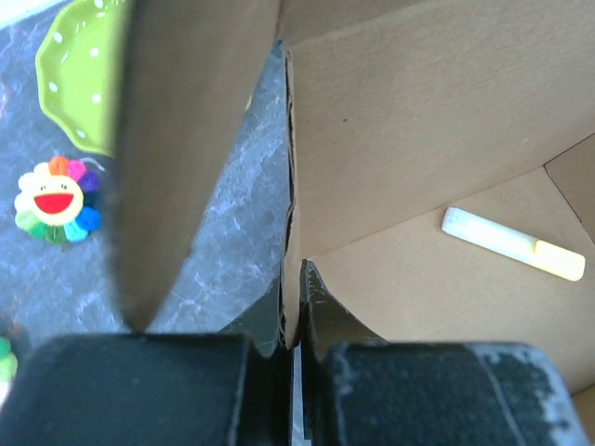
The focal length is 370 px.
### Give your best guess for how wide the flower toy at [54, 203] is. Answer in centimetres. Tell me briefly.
The flower toy at [54, 203] is approximately 6.3 cm in width.

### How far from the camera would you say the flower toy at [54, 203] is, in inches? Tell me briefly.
The range from the camera to the flower toy at [54, 203] is 11.3 in.

